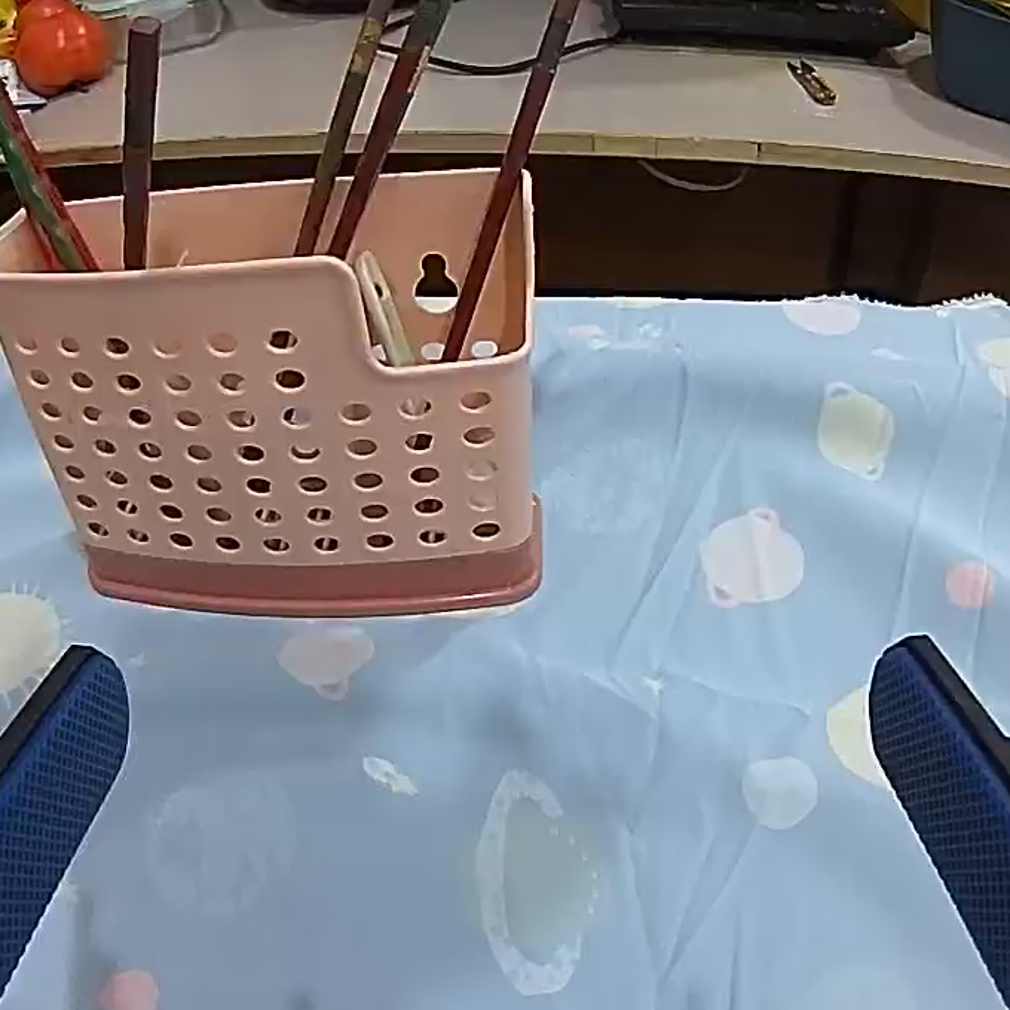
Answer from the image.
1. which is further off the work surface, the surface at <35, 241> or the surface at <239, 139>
The surface at <35, 241>
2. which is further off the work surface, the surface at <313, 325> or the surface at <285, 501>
The surface at <313, 325>
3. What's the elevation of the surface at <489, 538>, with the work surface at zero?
Approx. 2.4 centimetres
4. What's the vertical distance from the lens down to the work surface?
Approx. 27.3 centimetres
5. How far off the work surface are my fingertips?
Approx. 16.2 centimetres
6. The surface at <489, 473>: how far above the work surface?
Approx. 5.4 centimetres
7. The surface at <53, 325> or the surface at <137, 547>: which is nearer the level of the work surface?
The surface at <137, 547>
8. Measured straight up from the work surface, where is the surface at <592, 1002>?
Approx. 0.0 centimetres
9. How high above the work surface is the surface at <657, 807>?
Approx. 0.0 centimetres
